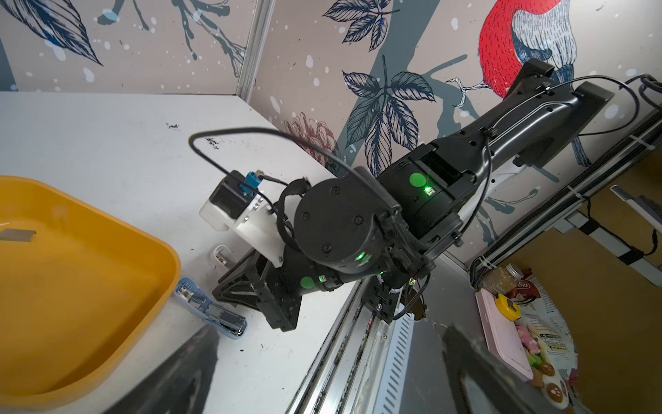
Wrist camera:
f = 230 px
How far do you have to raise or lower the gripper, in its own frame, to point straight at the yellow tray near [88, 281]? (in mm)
down 124 mm

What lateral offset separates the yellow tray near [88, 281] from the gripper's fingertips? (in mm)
left 297 mm

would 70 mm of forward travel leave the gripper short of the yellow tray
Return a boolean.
true

